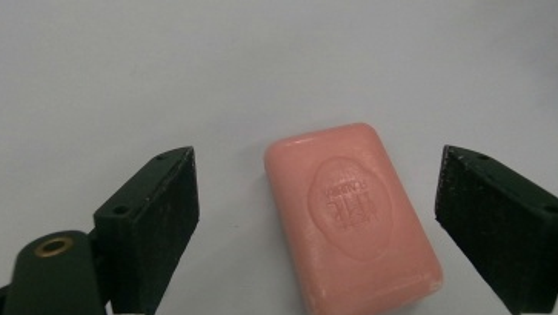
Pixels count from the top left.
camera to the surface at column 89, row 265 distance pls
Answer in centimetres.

Around 6.0 centimeters.

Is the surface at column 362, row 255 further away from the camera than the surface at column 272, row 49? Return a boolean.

False

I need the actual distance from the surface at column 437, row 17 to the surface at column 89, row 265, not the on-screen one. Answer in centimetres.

Around 24.2 centimeters.

